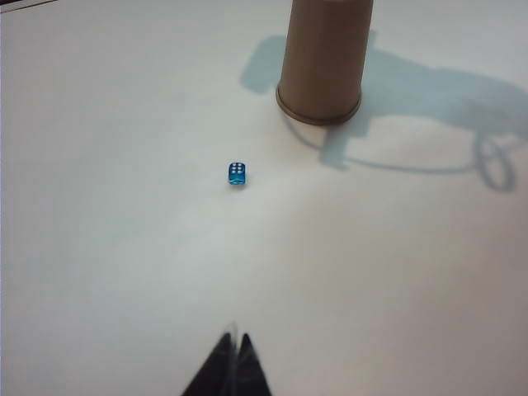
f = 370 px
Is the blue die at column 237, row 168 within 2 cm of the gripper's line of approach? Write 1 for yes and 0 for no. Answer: 0
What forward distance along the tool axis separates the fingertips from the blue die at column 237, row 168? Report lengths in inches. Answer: 6.9 in
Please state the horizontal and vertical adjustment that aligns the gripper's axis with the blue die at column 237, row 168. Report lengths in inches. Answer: left 0.6 in and down 1.2 in
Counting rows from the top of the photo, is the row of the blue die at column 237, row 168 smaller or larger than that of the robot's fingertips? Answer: smaller
